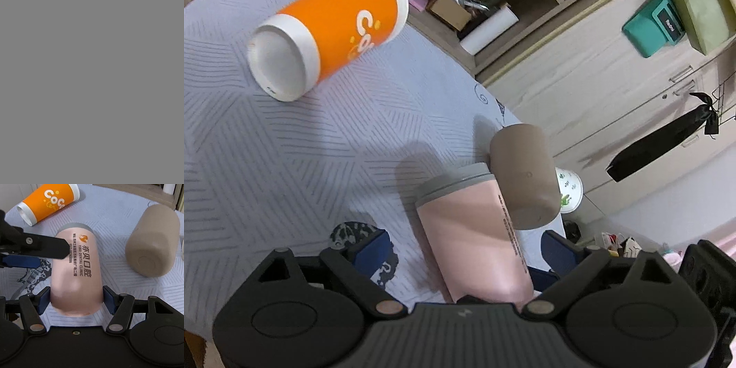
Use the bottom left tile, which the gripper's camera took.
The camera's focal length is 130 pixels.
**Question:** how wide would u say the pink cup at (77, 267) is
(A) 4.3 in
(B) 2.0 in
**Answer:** (B)

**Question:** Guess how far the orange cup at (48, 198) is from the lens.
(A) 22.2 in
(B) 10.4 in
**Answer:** (B)

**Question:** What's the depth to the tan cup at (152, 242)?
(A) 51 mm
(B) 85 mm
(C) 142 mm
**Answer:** (C)

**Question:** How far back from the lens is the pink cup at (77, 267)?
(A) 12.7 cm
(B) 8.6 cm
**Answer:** (A)

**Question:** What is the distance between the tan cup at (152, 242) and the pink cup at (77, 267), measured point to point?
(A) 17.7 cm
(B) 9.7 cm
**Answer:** (B)

